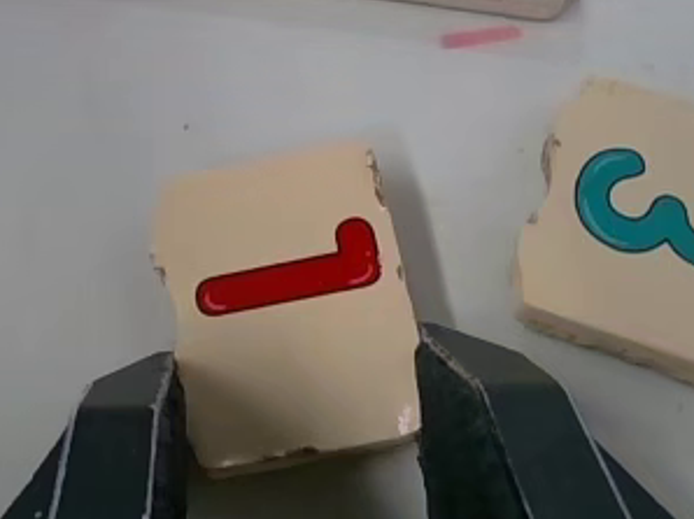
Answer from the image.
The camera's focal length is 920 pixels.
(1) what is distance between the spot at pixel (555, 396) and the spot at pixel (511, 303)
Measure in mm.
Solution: My estimate is 37 mm.
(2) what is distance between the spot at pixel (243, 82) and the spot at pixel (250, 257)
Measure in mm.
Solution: My estimate is 34 mm.
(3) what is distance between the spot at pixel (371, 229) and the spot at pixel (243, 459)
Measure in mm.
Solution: My estimate is 31 mm.
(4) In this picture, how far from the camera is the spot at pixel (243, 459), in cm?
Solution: Maybe 9.7 cm.
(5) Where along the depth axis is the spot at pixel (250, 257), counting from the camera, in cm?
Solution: 10.7 cm from the camera.
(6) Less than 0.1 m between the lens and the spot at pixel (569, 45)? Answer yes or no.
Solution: no
